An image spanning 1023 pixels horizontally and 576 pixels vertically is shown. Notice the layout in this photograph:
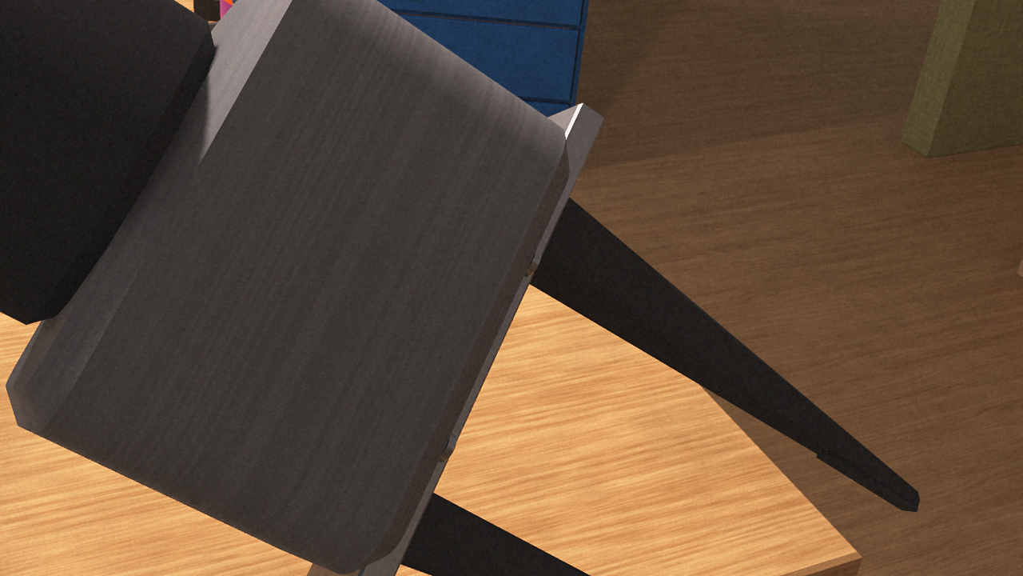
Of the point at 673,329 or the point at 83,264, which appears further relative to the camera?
the point at 673,329

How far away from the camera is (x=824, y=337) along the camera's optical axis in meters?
2.240

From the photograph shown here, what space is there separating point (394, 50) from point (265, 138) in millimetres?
25

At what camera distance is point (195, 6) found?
0.854m

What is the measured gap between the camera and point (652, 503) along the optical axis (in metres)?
0.472

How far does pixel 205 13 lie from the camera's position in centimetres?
85.7

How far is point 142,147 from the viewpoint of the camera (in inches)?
6.56

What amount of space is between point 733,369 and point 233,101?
112 millimetres

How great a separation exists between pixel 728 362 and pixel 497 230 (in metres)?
0.066

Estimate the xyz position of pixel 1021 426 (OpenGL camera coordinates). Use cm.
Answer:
(87.4, -23.7, -206.0)

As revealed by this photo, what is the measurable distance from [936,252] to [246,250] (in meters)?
2.571

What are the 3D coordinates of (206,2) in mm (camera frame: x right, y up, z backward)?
(-216, 202, -854)

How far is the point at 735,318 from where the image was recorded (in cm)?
226.7

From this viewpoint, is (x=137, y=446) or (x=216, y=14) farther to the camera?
(x=216, y=14)

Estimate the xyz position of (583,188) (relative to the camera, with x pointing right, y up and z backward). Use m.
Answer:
(0.158, 0.220, -2.659)

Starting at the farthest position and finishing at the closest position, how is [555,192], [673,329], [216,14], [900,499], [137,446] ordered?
[216,14]
[900,499]
[673,329]
[555,192]
[137,446]

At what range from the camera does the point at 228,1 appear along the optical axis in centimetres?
78.2

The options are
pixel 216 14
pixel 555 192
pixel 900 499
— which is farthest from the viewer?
pixel 216 14

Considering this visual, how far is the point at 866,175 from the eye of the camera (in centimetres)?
285.7

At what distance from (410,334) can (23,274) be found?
56mm

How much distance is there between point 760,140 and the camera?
2971 mm

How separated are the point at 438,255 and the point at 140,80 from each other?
51 mm

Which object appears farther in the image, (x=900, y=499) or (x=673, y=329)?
(x=900, y=499)
